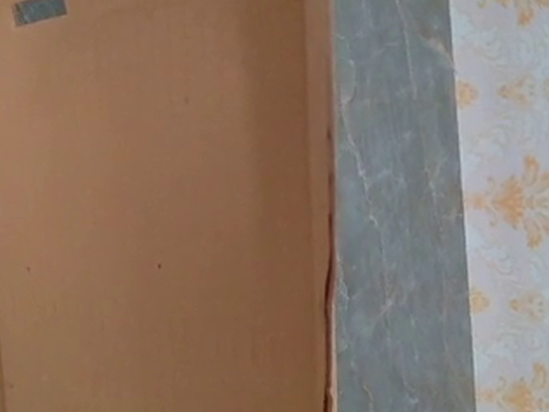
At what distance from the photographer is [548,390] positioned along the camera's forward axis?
0.449 metres

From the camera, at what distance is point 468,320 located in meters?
0.439

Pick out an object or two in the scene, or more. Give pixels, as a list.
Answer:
- box [122, 249]

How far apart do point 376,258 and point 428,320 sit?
0.074m

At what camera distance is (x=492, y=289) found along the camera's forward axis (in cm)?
45.8

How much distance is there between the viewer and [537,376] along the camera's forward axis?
1.481 ft

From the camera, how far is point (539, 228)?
1.410 feet

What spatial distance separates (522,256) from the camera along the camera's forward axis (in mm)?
440

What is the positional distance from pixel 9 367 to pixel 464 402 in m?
0.329

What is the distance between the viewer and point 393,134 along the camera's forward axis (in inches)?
13.92

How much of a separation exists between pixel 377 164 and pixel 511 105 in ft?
0.442

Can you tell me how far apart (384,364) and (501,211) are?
0.153 m

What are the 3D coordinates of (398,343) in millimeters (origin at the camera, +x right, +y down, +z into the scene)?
(68, 75, 363)

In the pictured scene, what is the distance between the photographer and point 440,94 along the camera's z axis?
39.8cm

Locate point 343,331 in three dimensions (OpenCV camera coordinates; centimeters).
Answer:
(3.3, 5.9, 31.7)
